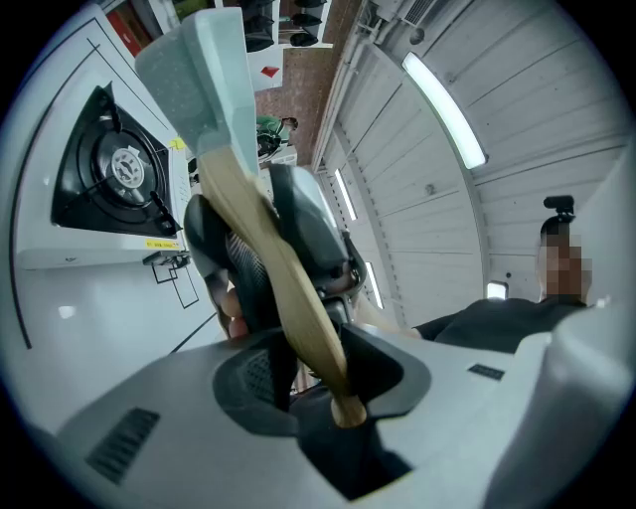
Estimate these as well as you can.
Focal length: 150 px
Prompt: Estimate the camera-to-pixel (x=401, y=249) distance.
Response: 2.5 m.

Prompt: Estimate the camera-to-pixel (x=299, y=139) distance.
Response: 3.1 m.

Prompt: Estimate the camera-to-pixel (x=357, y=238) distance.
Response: 3.9 m.

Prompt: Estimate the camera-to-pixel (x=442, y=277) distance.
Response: 1.8 m.

